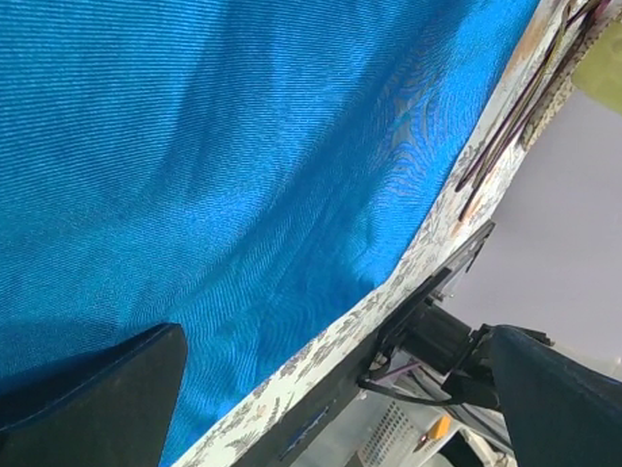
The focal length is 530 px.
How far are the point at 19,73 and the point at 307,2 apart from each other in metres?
0.068

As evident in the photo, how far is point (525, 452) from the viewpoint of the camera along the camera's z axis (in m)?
0.116

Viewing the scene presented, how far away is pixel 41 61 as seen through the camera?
0.080 metres

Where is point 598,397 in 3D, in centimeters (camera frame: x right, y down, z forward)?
(5.0, 2.8, 8.7)

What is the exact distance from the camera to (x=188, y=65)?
0.104 meters

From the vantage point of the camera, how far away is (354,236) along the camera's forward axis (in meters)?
0.243

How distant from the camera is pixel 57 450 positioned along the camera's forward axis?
85 millimetres

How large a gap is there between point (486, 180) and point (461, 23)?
319 mm

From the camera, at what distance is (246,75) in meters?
0.120

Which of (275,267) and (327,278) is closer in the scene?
(275,267)

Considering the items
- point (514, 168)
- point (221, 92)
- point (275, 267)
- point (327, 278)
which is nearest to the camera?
point (221, 92)

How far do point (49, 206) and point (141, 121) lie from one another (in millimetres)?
22

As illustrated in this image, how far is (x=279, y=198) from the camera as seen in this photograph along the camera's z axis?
16.0 cm

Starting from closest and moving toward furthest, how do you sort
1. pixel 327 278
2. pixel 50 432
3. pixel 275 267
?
pixel 50 432, pixel 275 267, pixel 327 278

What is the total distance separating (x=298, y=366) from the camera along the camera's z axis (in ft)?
0.980

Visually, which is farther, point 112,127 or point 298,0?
point 298,0

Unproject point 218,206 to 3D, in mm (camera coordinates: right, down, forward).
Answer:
(-23, -6, 133)

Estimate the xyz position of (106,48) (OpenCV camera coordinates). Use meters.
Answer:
(-0.032, -0.029, 0.088)

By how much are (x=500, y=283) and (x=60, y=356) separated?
78.0 centimetres

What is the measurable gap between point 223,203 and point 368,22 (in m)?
0.066

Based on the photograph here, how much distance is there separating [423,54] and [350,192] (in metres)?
0.057

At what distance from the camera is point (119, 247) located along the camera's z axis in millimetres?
110
